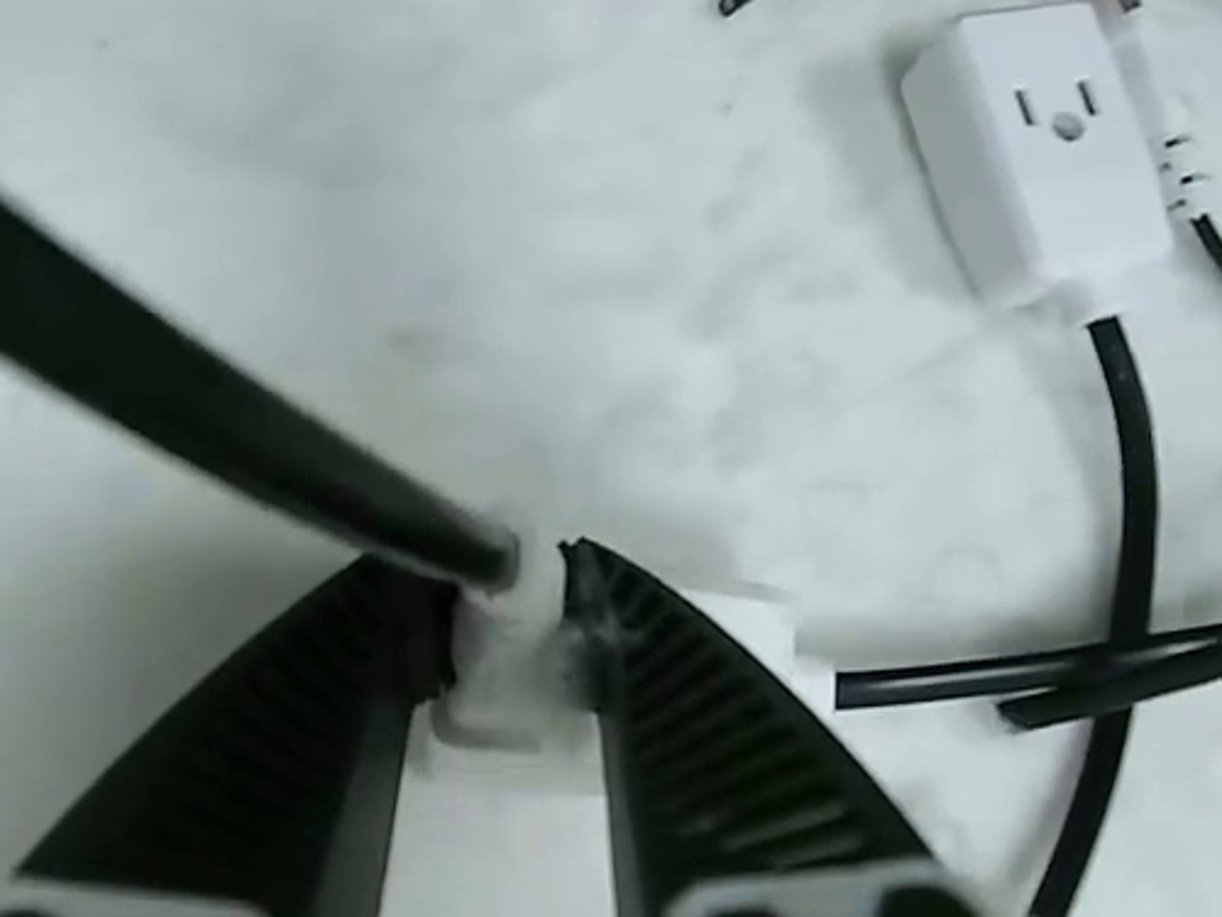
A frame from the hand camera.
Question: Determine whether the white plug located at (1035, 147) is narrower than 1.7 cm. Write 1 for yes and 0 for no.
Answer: 0

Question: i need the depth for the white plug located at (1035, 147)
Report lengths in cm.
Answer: Somewhere near 18.1 cm.

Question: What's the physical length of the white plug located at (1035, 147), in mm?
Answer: I'd guess 53 mm.

